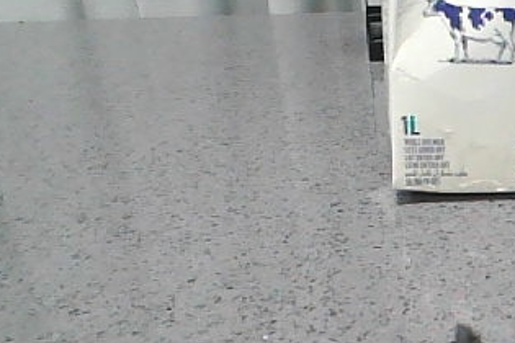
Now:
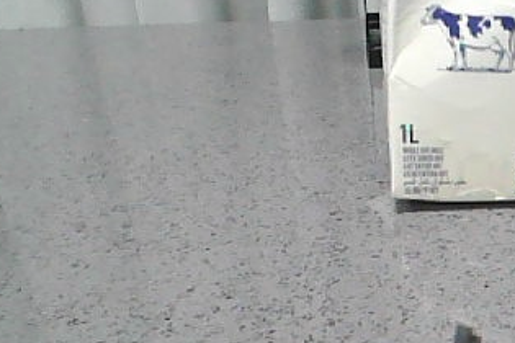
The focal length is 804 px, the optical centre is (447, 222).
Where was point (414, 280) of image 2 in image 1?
[415, 270]
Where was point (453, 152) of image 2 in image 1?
[454, 144]
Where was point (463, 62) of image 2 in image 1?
[464, 54]
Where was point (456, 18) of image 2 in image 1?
[458, 10]
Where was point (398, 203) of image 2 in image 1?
[399, 194]
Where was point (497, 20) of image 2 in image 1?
[499, 12]
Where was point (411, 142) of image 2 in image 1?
[412, 134]
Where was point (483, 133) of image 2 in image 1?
[484, 124]
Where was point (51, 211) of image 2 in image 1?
[52, 202]
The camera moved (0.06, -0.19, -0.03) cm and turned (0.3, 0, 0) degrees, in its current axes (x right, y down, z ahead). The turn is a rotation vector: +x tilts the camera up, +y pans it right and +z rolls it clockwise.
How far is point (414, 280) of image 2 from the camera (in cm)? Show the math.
In image 1: (415, 270)
Lens distortion: small
Corrected for the turn = (415, 270) rotated by (-0.3, 0, 0) degrees = (415, 274)
Shift in y = 274 - 280 = -6 px, too small to triangulate
Depth ≈ 30.9 cm
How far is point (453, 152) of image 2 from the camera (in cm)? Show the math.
In image 1: (454, 144)
Lens distortion: small
Corrected for the turn = (454, 144) rotated by (-0.3, 0, 0) degrees = (454, 148)
Shift in y = 148 - 152 = -4 px, too small to triangulate
Depth ≈ 35.0 cm
